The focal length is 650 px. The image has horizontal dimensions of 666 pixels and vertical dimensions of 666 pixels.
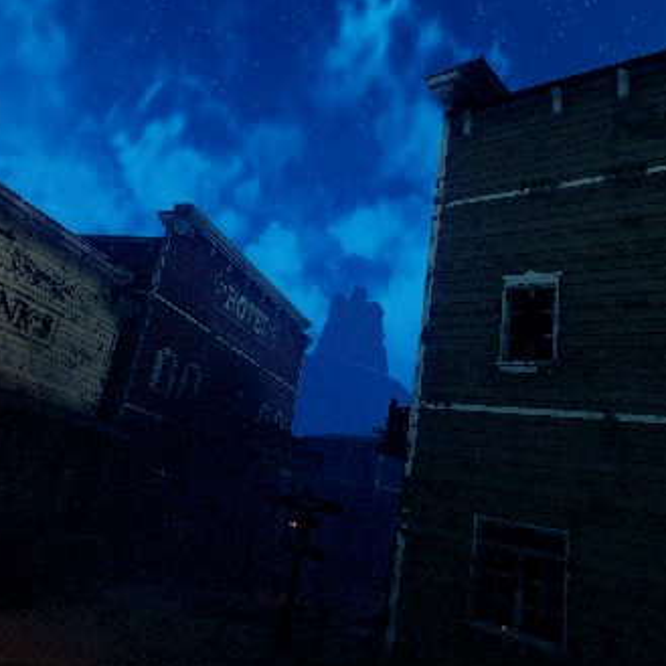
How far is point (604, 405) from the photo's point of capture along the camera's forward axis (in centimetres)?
1037

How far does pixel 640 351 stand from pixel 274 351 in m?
25.0

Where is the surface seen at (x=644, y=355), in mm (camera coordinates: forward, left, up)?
(10228, -4491, -237)

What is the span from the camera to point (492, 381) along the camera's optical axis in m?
11.5

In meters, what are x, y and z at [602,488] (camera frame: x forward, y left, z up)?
(10.10, -3.73, -2.10)

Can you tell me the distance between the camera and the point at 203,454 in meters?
27.8

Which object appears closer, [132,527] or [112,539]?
[112,539]

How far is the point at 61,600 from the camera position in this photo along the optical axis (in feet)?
48.7

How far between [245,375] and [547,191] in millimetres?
21296

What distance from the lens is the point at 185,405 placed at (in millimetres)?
24817

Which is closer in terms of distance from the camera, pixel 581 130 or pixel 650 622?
pixel 650 622

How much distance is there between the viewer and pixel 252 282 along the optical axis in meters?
30.9

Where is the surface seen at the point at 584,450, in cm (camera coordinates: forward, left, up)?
(1036, -360, -163)

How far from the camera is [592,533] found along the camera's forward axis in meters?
10.0

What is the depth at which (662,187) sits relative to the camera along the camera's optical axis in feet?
35.2

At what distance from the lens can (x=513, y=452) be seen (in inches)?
432

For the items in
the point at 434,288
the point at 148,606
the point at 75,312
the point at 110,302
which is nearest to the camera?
the point at 434,288

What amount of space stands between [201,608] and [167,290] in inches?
425

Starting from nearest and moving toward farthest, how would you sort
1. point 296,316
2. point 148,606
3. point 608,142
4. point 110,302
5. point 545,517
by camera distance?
point 545,517
point 608,142
point 148,606
point 110,302
point 296,316

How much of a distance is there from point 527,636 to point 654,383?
13.0ft

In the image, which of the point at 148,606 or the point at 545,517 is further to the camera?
the point at 148,606

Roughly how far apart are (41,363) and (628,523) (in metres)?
14.8

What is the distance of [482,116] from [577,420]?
6322mm
